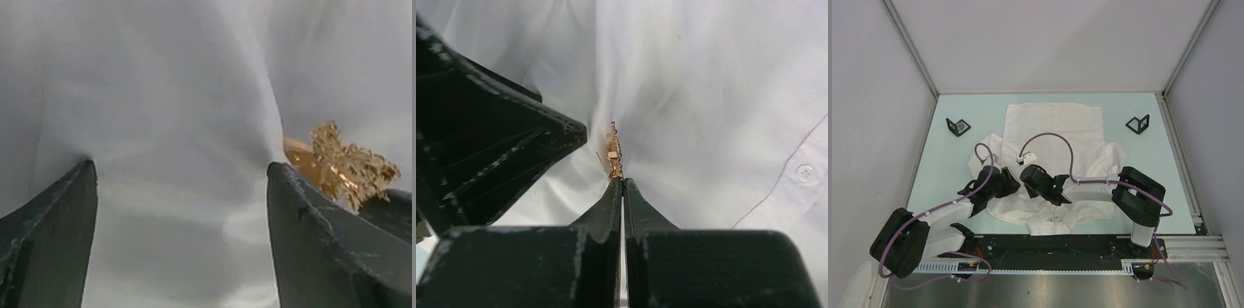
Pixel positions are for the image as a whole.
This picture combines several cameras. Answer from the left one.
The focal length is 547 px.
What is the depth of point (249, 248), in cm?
17.3
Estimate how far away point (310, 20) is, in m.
0.176
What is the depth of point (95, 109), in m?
0.141
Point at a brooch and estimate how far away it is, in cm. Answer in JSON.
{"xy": [345, 166], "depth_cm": 15.4}
